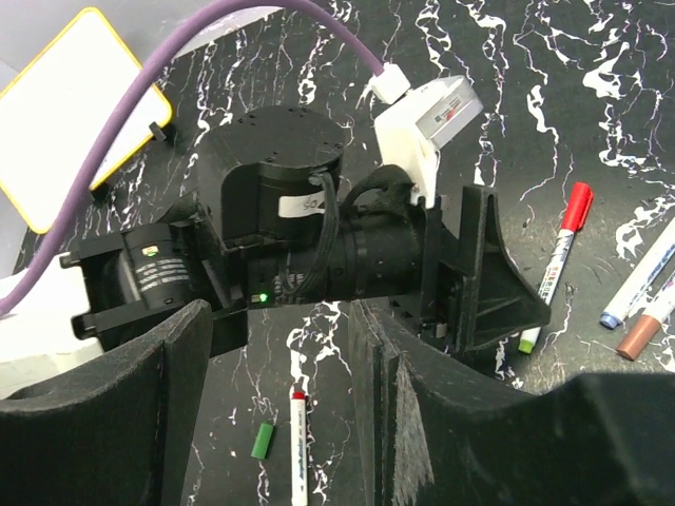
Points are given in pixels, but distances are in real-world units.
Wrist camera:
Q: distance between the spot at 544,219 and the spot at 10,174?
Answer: It comes to 742 mm.
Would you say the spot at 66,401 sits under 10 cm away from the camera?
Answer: Yes.
